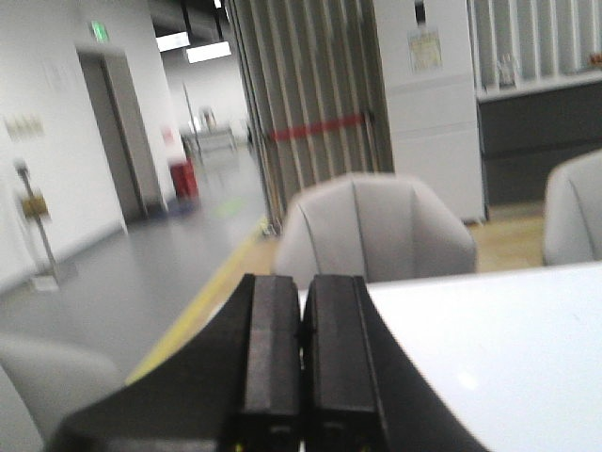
Input: What distance separates the spot at pixel (262, 314) from the camera? A rough figure will do.
Output: Around 4 inches
Input: Which is closer to the camera if you compare the spot at pixel (434, 316) and the spot at pixel (289, 398)?
Output: The spot at pixel (289, 398)
Input: When you look at this photo, can you tell me which of the two, the spot at pixel (430, 201) or the spot at pixel (559, 403), is positioned farther away from the camera that took it?
Output: The spot at pixel (430, 201)
Input: The spot at pixel (106, 375) is how far from the camera? A rough figure will do.
Output: Around 31 inches
